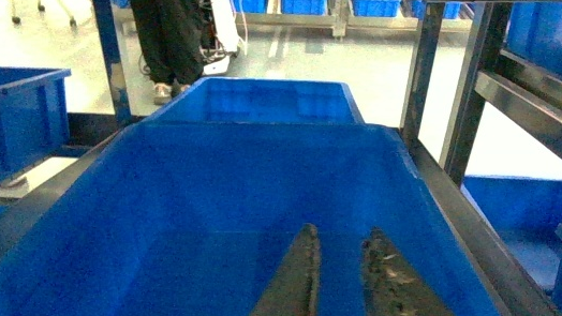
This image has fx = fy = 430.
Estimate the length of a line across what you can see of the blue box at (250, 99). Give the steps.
True size ≈ 34.5 cm
Edges: (174, 99), (354, 101)
Size in pixels = √((354 - 174)² + (101 - 99)²) = 180 px
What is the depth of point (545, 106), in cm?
67.0
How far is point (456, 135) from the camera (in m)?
0.907
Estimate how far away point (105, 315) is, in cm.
42.2
